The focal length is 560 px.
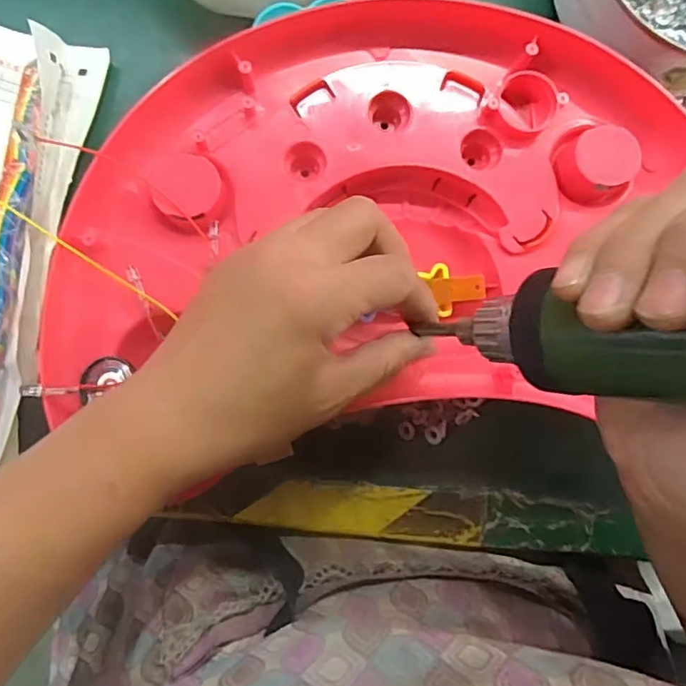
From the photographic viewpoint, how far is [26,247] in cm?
28.2

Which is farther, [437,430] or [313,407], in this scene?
[437,430]

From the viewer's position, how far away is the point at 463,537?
0.315 m

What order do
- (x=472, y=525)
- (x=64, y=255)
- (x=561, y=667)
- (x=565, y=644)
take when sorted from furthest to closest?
(x=472, y=525) > (x=565, y=644) > (x=64, y=255) > (x=561, y=667)

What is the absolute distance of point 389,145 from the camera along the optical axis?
0.279 meters

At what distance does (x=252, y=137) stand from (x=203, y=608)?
0.236 metres

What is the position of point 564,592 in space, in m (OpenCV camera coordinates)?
(0.112, 0.127, 0.303)

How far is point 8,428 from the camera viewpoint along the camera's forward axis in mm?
285

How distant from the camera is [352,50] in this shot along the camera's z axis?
28.0 centimetres

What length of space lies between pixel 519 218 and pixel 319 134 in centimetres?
11.0

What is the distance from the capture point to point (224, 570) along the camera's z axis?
295mm

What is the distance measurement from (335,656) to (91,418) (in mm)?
121

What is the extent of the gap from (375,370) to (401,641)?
96mm

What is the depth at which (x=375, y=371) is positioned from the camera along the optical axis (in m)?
0.230

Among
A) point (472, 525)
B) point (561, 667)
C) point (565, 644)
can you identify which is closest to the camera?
point (561, 667)

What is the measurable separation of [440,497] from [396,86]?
220 mm

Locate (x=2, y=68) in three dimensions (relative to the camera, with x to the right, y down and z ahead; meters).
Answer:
(-0.187, -0.151, 0.285)

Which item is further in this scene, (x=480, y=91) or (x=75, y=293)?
(x=480, y=91)

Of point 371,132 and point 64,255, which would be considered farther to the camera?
point 371,132

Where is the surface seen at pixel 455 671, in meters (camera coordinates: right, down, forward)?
(0.036, 0.106, 0.193)

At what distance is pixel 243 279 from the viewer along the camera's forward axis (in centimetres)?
20.3

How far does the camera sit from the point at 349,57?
0.917ft

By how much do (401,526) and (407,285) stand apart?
153 mm
